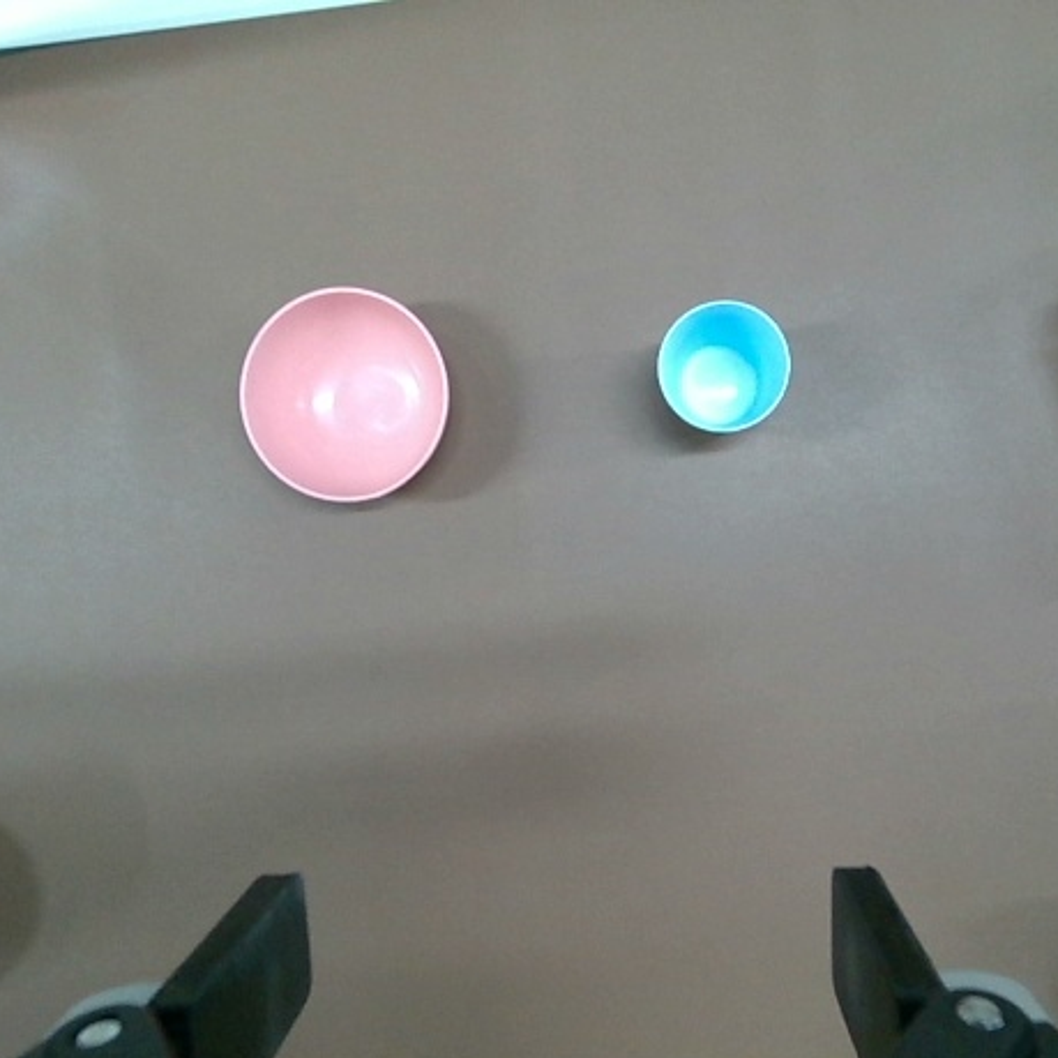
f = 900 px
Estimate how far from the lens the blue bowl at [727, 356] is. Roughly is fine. 592 mm
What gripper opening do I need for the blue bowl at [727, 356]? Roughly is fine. 82 mm
